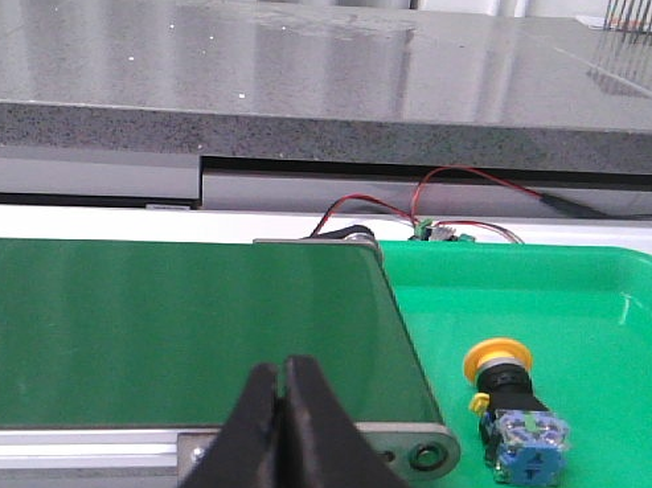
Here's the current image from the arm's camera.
To line up with the green tray at (x=609, y=318), the gripper must shift right.
In the gripper's forward direction, the gap from the tips to the green tray at (x=609, y=318) measures 31.5 cm.
